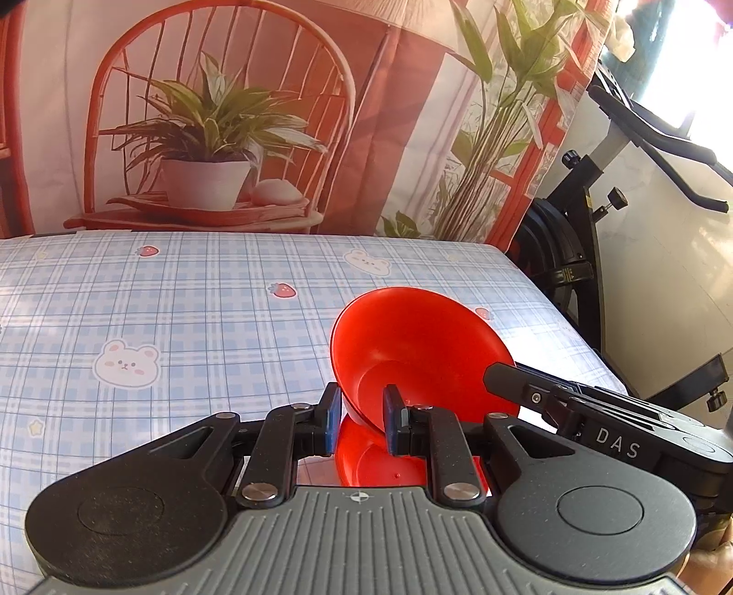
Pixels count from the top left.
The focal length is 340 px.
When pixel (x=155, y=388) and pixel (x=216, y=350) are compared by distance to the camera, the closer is pixel (x=155, y=388).
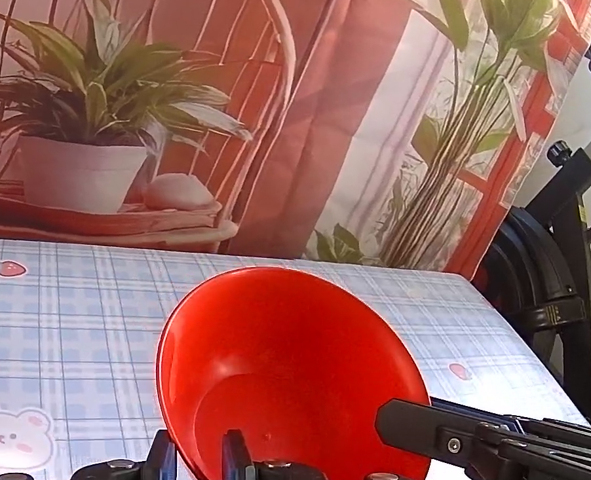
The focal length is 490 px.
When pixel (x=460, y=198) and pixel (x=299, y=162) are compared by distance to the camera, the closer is pixel (x=299, y=162).
